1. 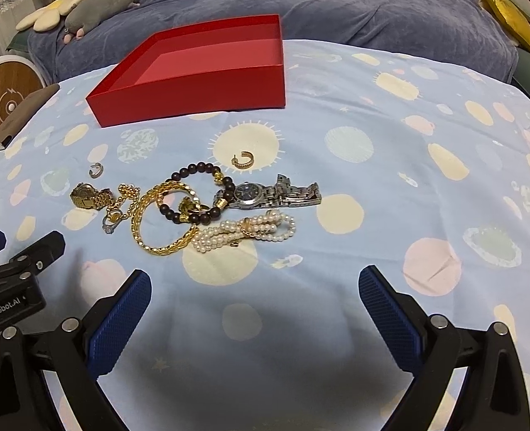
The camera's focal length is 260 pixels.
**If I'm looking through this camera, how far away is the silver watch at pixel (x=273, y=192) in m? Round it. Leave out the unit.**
0.19

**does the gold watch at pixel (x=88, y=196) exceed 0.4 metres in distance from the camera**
no

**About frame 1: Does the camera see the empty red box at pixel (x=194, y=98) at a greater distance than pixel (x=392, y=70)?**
no

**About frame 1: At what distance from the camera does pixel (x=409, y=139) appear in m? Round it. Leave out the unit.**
0.22

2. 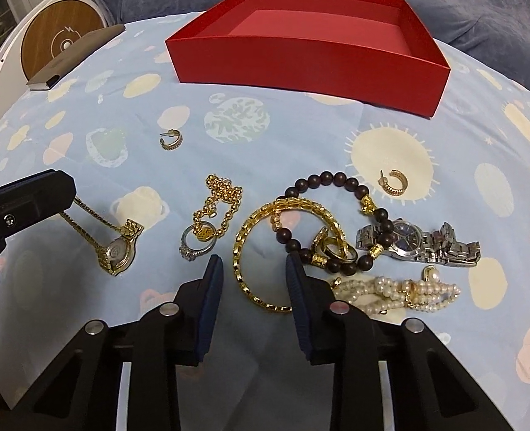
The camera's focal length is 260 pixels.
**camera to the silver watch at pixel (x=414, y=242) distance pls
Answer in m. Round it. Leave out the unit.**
0.12

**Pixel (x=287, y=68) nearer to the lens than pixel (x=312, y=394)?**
no

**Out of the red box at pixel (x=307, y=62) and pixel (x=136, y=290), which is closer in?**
pixel (x=136, y=290)

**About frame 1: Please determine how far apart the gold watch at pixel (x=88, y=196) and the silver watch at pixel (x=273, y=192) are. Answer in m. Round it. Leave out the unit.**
0.17

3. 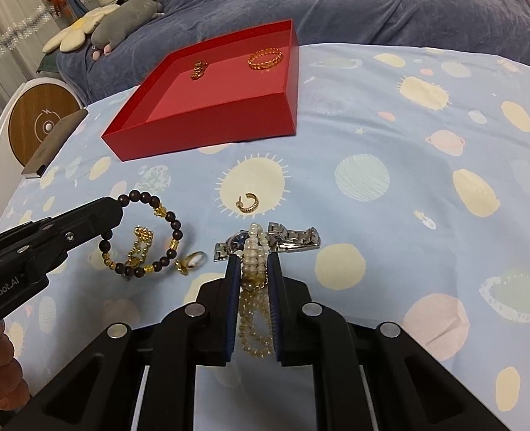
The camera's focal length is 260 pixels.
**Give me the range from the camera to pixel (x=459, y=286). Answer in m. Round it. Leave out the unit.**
0.13

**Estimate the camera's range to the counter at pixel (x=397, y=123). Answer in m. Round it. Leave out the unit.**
0.21

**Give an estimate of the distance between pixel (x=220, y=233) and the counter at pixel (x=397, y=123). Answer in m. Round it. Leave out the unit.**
0.20

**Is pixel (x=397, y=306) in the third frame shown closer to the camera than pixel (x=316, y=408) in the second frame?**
no

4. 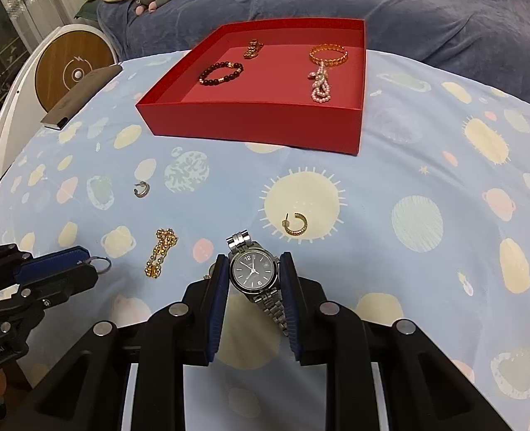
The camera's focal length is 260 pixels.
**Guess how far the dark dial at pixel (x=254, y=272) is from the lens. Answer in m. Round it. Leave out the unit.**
0.12

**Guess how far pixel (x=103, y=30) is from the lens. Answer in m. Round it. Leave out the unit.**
0.82

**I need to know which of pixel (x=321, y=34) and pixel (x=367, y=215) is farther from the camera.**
pixel (x=321, y=34)

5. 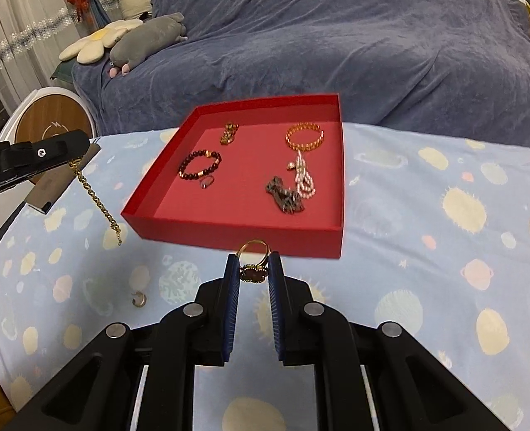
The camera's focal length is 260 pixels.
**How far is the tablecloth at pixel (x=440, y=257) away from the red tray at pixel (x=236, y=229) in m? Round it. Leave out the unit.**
0.20

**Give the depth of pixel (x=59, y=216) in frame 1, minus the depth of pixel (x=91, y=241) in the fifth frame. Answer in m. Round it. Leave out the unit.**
-0.12

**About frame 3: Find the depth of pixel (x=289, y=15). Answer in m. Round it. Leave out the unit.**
0.61

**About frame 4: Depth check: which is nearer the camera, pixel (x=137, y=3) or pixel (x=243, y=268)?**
pixel (x=243, y=268)

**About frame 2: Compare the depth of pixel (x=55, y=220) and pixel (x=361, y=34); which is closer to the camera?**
pixel (x=55, y=220)

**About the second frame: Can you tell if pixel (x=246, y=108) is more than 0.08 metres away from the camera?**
yes

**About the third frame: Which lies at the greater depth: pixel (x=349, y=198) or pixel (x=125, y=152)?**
pixel (x=125, y=152)

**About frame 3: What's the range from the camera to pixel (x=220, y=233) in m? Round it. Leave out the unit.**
0.20

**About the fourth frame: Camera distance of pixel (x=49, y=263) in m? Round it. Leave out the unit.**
0.12

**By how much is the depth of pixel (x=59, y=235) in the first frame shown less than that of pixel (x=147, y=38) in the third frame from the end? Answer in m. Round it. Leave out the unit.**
0.63

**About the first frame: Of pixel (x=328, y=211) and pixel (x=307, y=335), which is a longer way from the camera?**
pixel (x=328, y=211)

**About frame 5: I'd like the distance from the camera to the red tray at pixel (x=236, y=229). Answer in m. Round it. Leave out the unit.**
0.23

